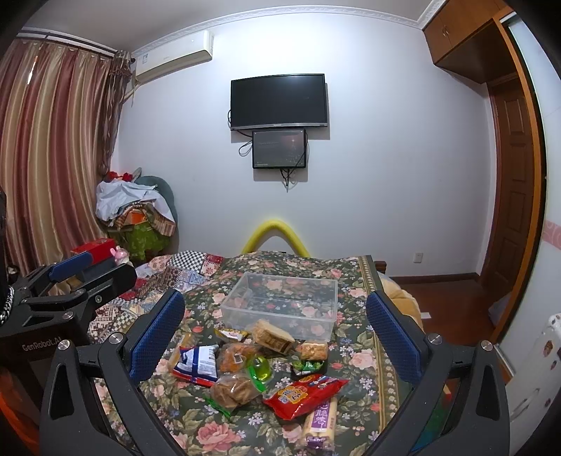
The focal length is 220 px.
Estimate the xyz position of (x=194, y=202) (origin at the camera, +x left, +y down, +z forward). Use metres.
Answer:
(0.692, -0.263, 1.772)

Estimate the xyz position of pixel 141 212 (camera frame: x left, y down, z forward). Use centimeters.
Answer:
(105.4, -16.2, 149.2)

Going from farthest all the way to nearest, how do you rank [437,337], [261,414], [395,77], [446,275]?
[446,275], [395,77], [261,414], [437,337]

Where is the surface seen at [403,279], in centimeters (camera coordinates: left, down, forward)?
(-114.8, 41.6, 165.8)

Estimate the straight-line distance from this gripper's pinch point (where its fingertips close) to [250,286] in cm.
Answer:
49.2

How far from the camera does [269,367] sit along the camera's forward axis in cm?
34.0

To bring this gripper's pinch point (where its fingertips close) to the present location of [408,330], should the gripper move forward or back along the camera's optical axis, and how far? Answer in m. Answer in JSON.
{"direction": "back", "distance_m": 0.056}

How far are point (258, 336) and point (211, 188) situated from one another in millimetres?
1533

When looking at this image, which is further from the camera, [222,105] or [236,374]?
[222,105]

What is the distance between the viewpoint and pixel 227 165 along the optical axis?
164.5cm

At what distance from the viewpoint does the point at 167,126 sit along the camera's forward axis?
1629 mm

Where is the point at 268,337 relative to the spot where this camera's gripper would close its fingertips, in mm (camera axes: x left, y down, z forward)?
(11, 160, 246)

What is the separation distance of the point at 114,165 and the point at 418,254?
121.53 inches

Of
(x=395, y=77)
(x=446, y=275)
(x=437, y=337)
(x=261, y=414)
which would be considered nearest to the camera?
(x=437, y=337)

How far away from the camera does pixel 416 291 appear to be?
1.57 m

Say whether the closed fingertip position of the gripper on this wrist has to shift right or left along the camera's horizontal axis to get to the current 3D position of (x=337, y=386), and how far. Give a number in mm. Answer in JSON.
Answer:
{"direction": "right", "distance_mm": 93}

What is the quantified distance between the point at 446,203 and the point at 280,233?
1485 millimetres

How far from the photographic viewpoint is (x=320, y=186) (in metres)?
1.57

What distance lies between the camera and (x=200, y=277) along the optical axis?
109.9cm

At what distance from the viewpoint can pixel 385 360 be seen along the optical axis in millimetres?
333

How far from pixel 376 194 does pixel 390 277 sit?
2.443 ft

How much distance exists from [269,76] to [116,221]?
1603mm

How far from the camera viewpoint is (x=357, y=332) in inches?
17.05

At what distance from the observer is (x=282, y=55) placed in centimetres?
131.0

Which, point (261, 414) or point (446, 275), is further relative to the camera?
point (446, 275)

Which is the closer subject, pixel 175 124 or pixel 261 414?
pixel 261 414

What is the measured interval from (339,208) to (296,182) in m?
0.38
